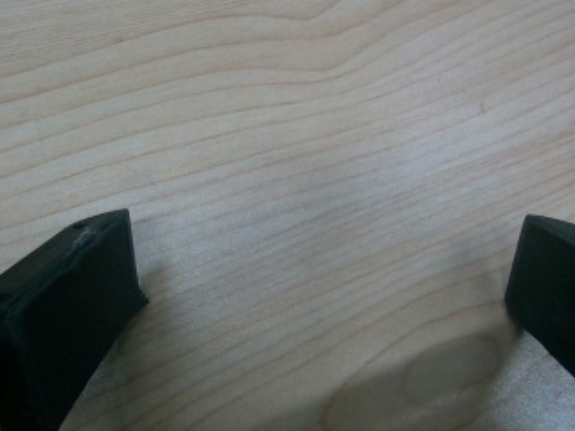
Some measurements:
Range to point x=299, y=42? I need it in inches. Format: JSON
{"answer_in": 5.2}

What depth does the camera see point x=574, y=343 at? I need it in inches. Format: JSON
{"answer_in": 2.8}

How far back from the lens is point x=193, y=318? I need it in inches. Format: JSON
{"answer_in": 3.7}

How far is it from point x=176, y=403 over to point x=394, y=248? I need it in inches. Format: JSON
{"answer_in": 2.5}

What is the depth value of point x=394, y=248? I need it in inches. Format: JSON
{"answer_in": 4.0}

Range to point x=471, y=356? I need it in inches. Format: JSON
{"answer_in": 3.6}

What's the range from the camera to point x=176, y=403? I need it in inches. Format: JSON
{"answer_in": 3.4}

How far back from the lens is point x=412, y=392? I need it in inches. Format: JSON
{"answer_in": 3.4}

